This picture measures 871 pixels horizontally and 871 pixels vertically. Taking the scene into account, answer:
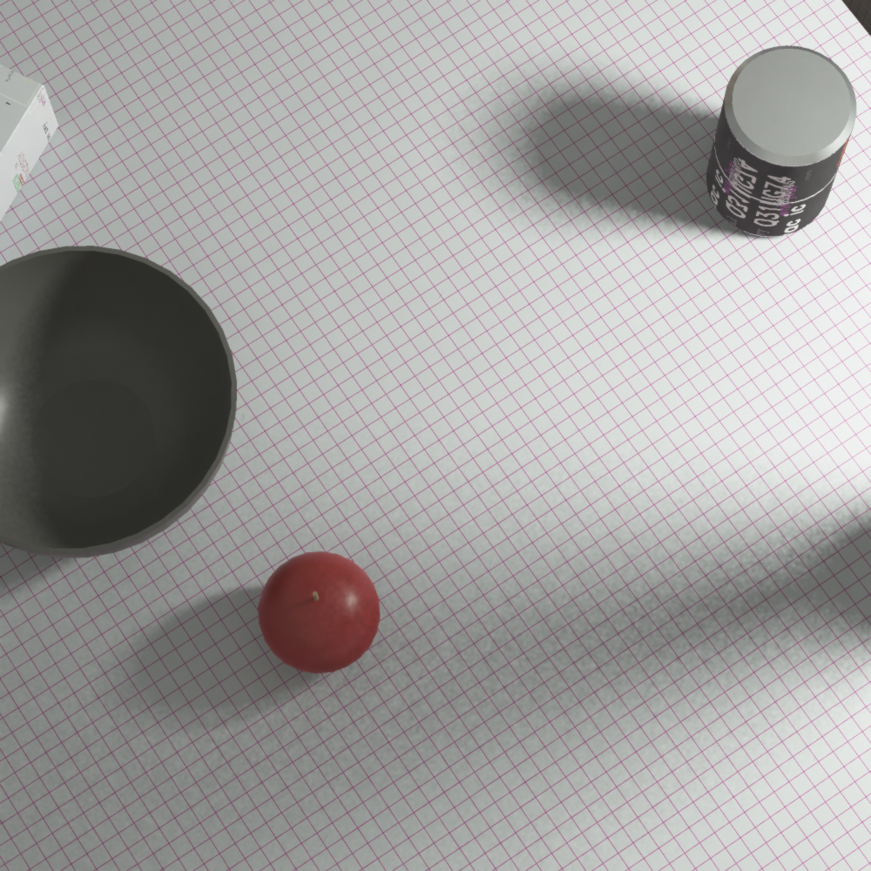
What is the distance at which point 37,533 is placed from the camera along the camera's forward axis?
1368mm

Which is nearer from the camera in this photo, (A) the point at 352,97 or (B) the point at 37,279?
(B) the point at 37,279

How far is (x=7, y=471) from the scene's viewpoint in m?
1.398

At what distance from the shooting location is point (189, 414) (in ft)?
4.601

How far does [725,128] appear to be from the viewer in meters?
1.365

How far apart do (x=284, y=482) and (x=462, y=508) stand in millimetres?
104

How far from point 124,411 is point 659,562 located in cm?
32.1

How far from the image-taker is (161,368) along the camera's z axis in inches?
55.65

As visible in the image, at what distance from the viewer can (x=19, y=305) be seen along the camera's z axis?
4.574 feet

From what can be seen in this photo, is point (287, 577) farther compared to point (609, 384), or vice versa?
point (609, 384)

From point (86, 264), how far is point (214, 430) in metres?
0.119

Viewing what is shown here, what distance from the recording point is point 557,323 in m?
1.434

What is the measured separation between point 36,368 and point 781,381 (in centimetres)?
43.4

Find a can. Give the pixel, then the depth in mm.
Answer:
[779,140], 1349 mm

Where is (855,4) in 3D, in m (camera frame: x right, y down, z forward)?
(0.346, -0.355, 2.006)

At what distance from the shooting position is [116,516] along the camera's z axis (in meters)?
1.390

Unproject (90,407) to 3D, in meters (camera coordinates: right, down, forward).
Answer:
(-0.201, -0.016, 1.416)
